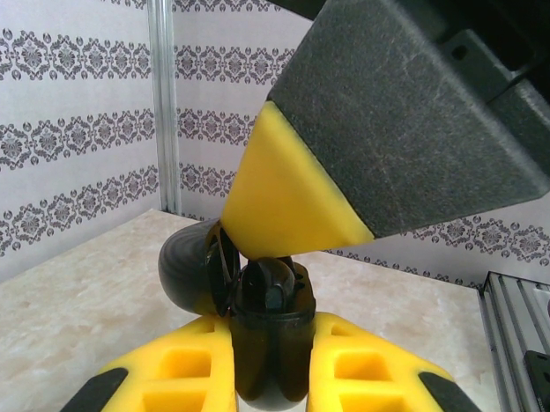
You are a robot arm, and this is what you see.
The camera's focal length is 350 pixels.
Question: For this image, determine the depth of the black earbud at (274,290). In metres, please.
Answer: 0.075 metres

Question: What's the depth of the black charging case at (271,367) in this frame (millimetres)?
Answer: 74 millimetres

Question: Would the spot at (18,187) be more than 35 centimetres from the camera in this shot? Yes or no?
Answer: yes

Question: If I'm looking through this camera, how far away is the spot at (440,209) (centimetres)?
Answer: 6.4 centimetres

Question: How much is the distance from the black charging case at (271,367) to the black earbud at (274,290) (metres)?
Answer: 0.016 metres

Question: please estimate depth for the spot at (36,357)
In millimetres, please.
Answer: 408 millimetres

